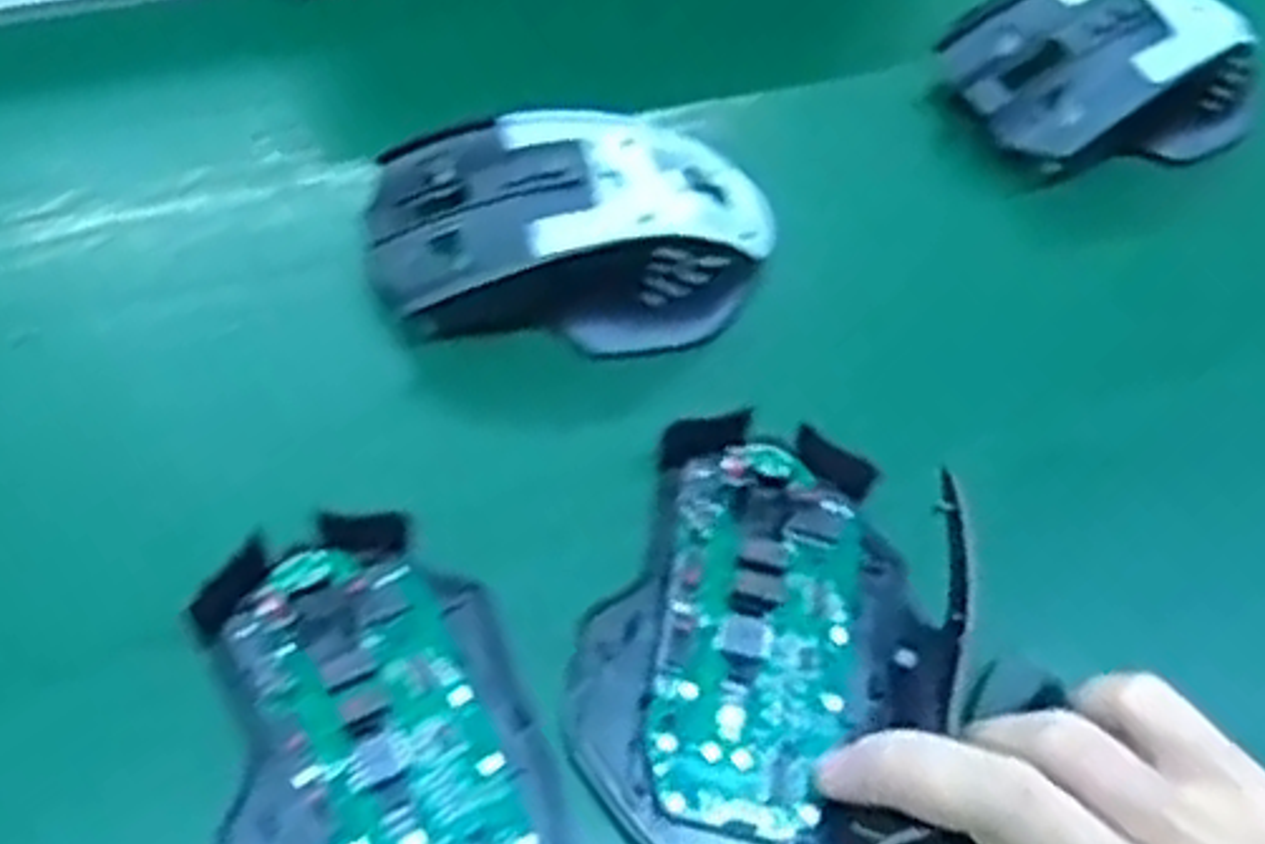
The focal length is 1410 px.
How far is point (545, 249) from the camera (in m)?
0.379
